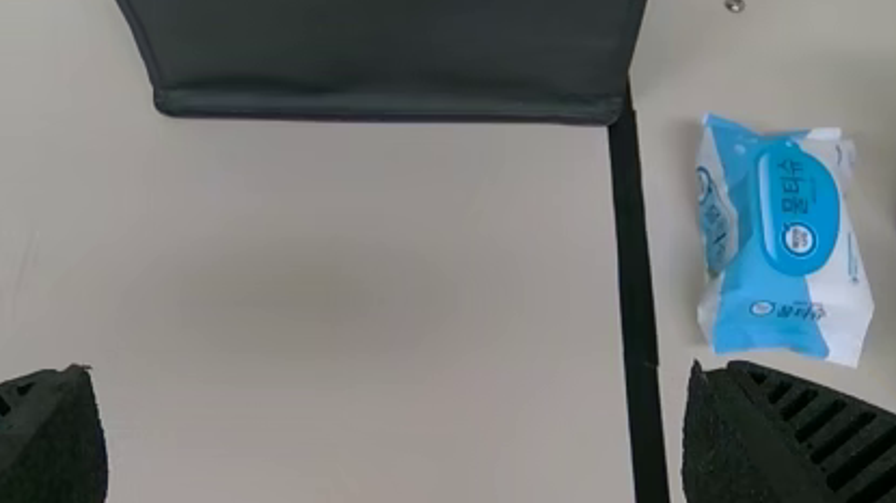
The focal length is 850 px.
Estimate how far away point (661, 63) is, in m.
0.568
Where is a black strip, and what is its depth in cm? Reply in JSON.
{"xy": [633, 247], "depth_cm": 50.7}
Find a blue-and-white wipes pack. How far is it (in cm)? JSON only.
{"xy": [786, 275], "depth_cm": 44.0}
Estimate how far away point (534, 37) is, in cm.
48.8
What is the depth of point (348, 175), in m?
0.525
